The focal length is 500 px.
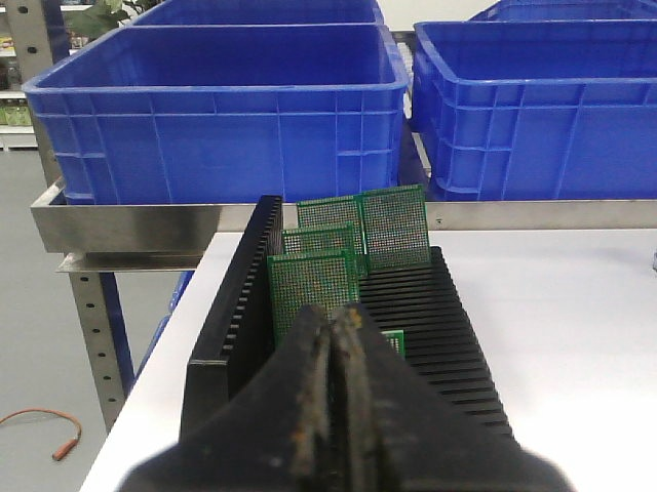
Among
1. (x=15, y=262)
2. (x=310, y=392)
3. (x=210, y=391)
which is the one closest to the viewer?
(x=310, y=392)

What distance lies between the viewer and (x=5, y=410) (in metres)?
1.40

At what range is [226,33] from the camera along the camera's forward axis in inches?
31.45

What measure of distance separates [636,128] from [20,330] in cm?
189.4

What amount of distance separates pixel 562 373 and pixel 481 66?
22.67 inches

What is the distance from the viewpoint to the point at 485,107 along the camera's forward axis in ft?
1.81

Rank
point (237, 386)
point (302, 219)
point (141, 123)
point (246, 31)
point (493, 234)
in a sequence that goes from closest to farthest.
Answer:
point (237, 386) < point (302, 219) < point (141, 123) < point (493, 234) < point (246, 31)

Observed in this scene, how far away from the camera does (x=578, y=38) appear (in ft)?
2.63

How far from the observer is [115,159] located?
58.5 centimetres

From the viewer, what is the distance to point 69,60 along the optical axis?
2.088 feet

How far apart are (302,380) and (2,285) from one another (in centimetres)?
233.8

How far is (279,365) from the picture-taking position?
0.09 m

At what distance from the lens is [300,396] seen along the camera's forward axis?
0.08 m

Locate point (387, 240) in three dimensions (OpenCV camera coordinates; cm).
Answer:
(5.5, 1.6, 47.3)

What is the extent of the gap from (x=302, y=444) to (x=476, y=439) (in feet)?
0.07

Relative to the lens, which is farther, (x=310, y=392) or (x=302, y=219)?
(x=302, y=219)

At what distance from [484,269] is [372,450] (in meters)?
0.49

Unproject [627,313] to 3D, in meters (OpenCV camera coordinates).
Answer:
(0.267, 0.080, 0.454)

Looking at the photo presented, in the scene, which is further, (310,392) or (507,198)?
(507,198)

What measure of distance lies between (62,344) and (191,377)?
5.443 feet

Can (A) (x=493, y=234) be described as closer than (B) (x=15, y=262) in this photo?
Yes

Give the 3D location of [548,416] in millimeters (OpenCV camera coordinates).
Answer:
(150, 132, 347)

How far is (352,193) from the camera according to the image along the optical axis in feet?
2.01
